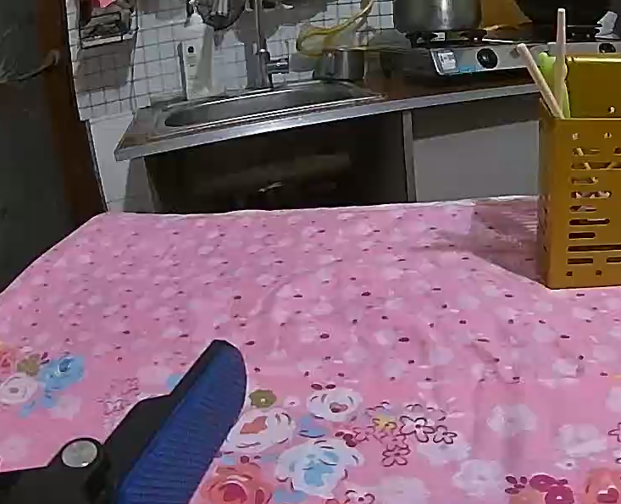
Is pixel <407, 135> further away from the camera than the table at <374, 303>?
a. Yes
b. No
a.
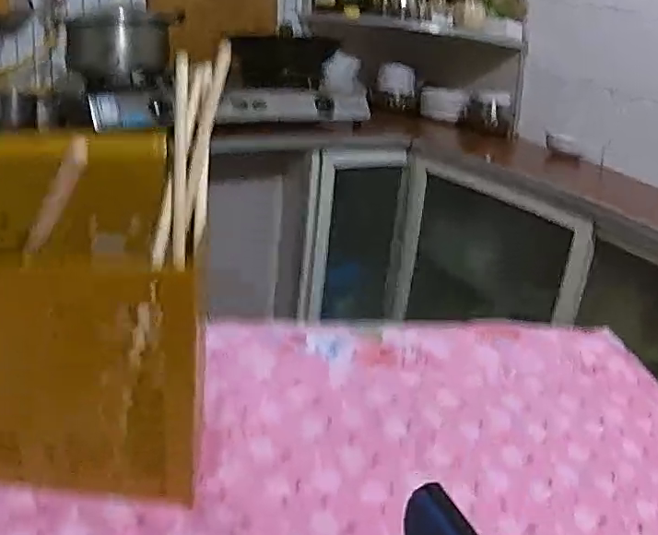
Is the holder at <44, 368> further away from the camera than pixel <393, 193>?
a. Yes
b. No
b.
